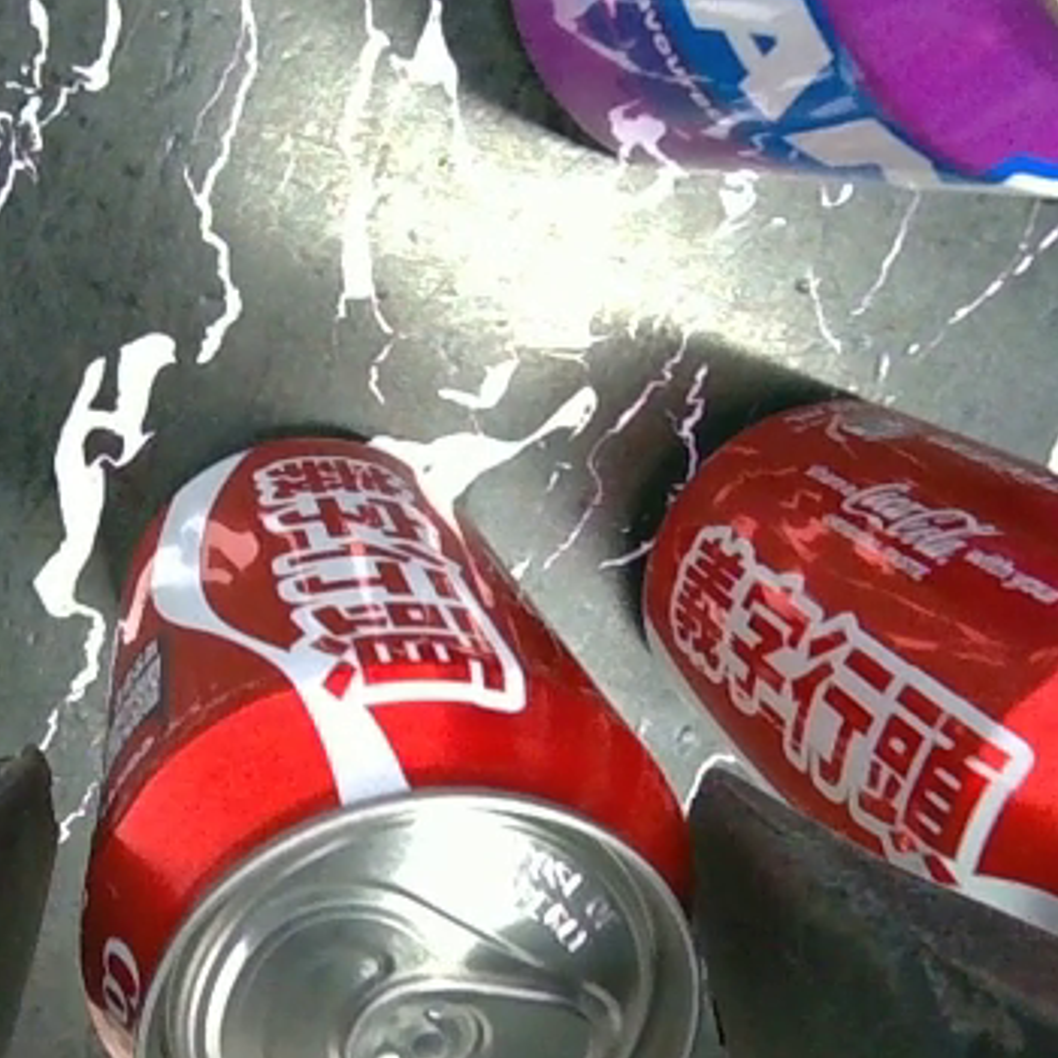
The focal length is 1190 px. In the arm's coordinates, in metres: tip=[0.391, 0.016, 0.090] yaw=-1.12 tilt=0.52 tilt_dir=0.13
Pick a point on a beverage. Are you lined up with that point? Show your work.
Beverage: at (388, 953)
Going straight down, the gripper lands at: (363, 787)
Error right in the image ~ -0.005 m (measured parallel to the ground, though from here the point appears right of the landing spot)
Error up in the image ~ 0.007 m (measured parallel to the ground, though from here the point appears below the landing spot)
Image right, in the arm's axes = (cos(yaw), sin(yaw)) = (cos(-1.12), sin(-1.12)) = (0.436, -0.900)
Image up, in the arm's axes = (-sin(yaw), cos(yaw)) = (0.900, 0.436)
Move = error right * image right + error up * image up = -0.005 * (0.436, -0.900) + 0.007 * (0.900, 0.436) = (0.004, 0.008) m
New position = tip + move = (0.391, 0.016) + (0.004, 0.008) = (0.395, 0.024) m
Distance to move = sqrt(0.004**2 + 0.008**2) = 0.009 m
Lined up (within 0.02 m)? 0.009 < 0.02, so yes
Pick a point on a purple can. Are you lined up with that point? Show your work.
Purple can: at (893, 40)
Going straight down, the gripper lands at: (363, 787)
Error right in the image ~ 0.039 m
Error up in the image ~ 0.082 m
Image right, in the arm's axes = (cos(yaw), sin(yaw)) = (cos(-1.12), sin(-1.12)) = (0.436, -0.900)
Image up, in the arm's axes = (-sin(yaw), cos(yaw)) = (0.900, 0.436)
Move = error right * image right + error up * image up = 0.039 * (0.436, -0.900) + 0.082 * (0.900, 0.436) = (0.091, 0.001) m
New position = tip + move = (0.391, 0.016) + (0.091, 0.001) = (0.482, 0.017) m
Distance to move = sqrt(0.091**2 + 0.001**2) = 0.091 m
Lined up (within 0.02 m)? 0.091 >= 0.02, so no
